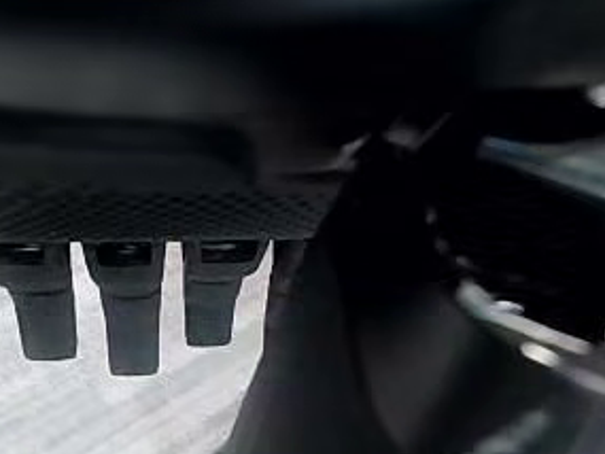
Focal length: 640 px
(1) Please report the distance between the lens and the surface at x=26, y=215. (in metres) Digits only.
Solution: 0.083
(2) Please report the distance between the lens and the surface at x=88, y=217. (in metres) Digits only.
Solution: 0.086
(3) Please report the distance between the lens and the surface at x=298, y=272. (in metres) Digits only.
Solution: 0.070
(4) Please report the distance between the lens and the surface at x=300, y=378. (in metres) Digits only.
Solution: 0.065
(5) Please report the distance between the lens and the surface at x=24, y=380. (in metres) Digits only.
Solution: 0.532
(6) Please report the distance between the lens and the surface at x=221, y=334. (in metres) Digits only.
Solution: 0.163
